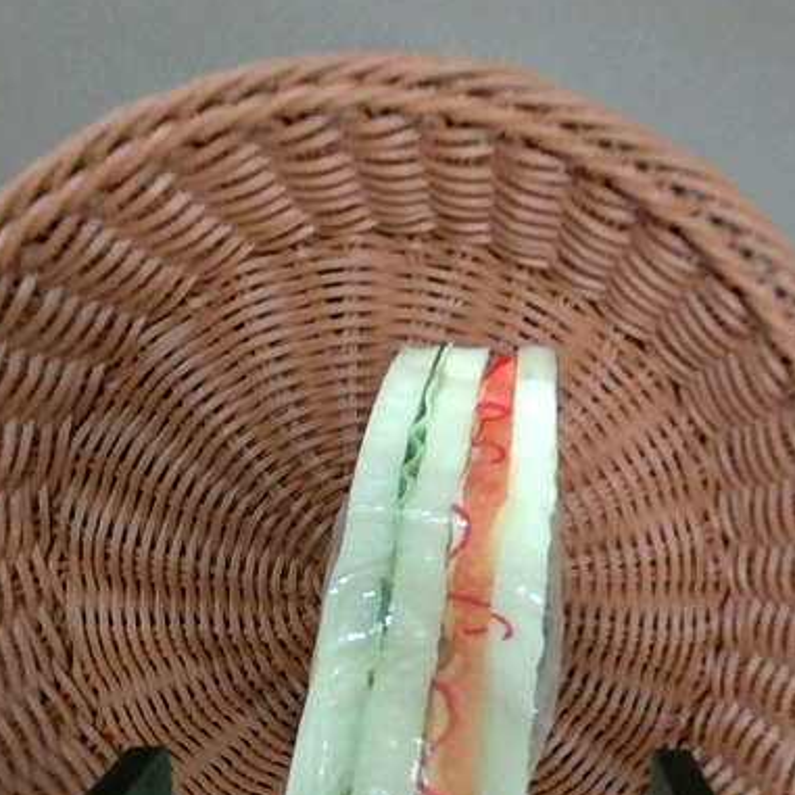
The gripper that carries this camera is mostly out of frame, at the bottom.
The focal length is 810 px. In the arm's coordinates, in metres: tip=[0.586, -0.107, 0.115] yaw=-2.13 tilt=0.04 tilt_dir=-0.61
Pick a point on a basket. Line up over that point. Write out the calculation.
Basket: pixel (117, 405)
Spot straight below the gripper: (417, 760)
Gap right in the picture ≈ -0.099 m
Gap up in the picture ≈ 0.071 m
Picture right, in the arm's axes = (cos(yaw), sin(yaw)) = (cos(-2.13), sin(-2.13)) = (-0.531, -0.848)
Picture up, in the arm's axes = (-sin(yaw), cos(yaw)) = (0.848, -0.531)
Move = gap right × picture right + gap up × picture up = -0.099 × (-0.531, -0.848) + 0.071 × (0.848, -0.531) = (0.113, 0.046) m
Goal = tip + move = (0.586, -0.107) + (0.113, 0.046) = (0.699, -0.061) m
Length of the move = √(0.113² + 0.046²) = 0.122 m
Lined up before moving (within 0.02 m)? 0.122 ≥ 0.02, so no
